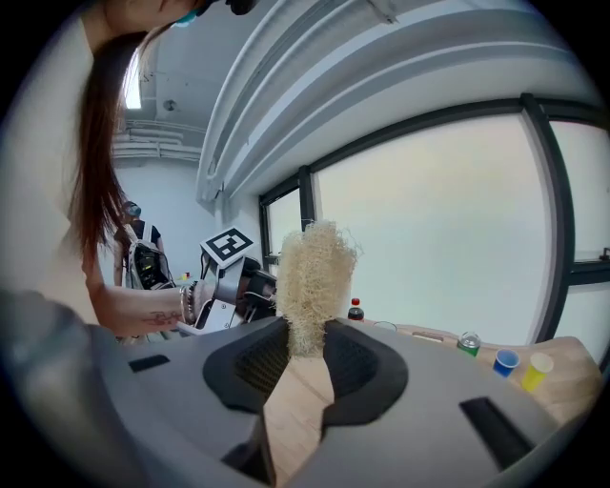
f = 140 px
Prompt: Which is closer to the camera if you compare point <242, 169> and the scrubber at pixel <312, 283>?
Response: the scrubber at pixel <312, 283>

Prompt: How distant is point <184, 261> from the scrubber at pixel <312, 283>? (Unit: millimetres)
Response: 2579 mm

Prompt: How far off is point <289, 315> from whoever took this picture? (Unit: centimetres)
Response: 10.2 cm

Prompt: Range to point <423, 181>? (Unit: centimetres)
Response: 63.7 cm

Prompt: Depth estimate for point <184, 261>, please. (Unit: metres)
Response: 1.844 m

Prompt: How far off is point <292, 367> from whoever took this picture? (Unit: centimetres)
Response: 35.8 cm

